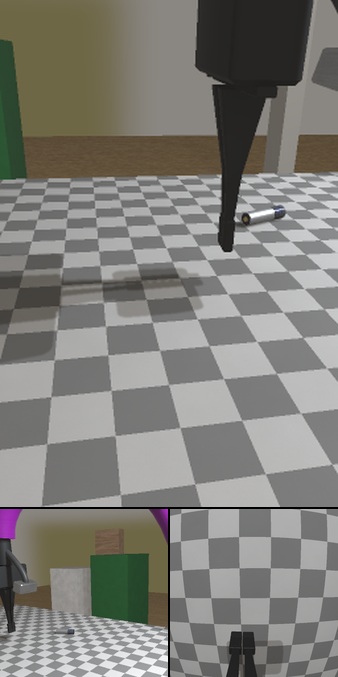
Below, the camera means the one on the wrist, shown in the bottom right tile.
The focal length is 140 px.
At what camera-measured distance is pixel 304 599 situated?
0.471ft

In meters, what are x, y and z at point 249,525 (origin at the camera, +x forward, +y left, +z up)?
(0.122, 0.004, 0.062)

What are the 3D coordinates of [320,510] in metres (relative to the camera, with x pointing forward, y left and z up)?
(0.118, -0.068, 0.083)

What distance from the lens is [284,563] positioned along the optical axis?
0.133m

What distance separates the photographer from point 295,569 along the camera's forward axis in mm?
135

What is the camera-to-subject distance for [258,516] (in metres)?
0.120

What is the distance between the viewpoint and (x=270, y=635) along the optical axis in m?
0.154

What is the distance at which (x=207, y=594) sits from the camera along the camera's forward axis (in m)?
0.140

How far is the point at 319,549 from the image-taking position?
5.09 inches

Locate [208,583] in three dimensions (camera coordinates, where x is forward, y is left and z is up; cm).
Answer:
(13.6, 4.5, 1.0)

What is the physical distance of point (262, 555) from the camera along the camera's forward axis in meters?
0.130

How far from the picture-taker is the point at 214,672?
0.558 feet
